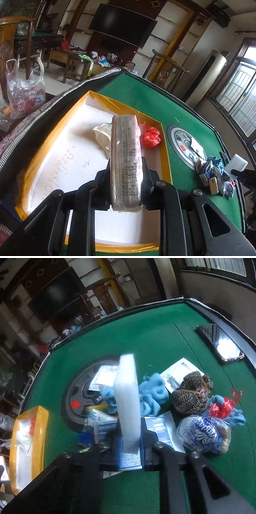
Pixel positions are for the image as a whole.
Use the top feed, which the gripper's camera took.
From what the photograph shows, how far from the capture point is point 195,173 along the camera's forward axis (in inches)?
12.78

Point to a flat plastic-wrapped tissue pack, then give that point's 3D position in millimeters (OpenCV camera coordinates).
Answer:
(126,157), at (-1, 23, 92)

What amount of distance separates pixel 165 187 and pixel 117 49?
8.716 feet

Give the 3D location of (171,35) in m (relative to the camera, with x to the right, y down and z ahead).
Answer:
(0.857, -1.810, 1.762)

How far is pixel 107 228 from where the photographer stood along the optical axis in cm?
13.3

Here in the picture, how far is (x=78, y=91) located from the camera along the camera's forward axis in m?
0.331

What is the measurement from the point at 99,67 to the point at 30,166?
2.251 meters

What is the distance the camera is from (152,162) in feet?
0.877

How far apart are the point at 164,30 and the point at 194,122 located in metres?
2.161

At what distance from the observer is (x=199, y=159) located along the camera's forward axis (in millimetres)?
360

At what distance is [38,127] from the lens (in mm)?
193

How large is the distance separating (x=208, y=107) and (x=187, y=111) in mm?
1575

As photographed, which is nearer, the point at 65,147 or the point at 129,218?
the point at 129,218

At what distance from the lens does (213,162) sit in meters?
0.346

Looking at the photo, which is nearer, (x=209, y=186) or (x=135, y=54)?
(x=209, y=186)

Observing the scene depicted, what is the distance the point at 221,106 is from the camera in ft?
5.241

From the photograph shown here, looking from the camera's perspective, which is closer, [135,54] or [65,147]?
[65,147]

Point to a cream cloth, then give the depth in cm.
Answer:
(103, 138), 23.7 cm

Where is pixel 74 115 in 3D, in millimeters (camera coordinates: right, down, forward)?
(-124, -30, 260)

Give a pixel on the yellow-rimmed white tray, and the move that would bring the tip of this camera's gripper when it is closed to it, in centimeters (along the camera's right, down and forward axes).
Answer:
[58, 157], offset (-11.9, 1.4, 5.0)
